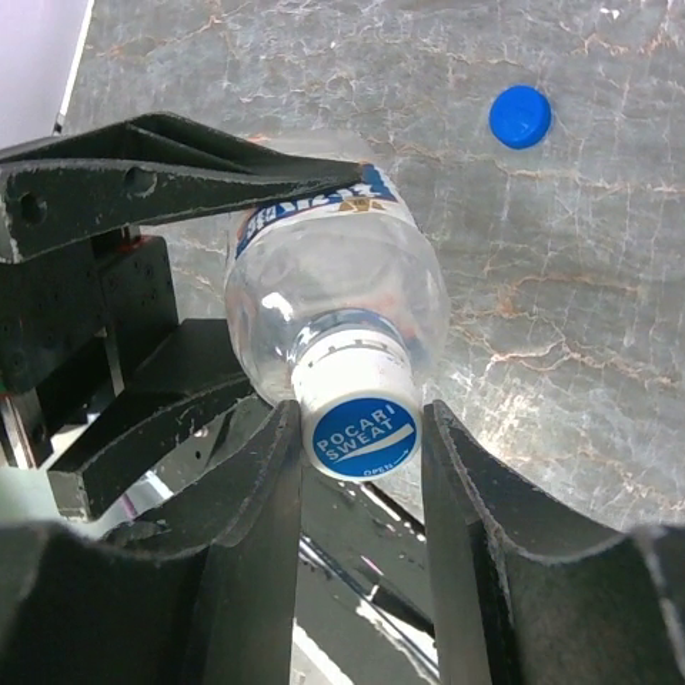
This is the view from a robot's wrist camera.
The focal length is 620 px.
How far is the bottle from the fingertips along the camera's axes (x right, y down, z forward)? Express x, y, z in centimetres as the signed offset from the fingertips to it.
=> (-0.7, -2.9, 1.6)
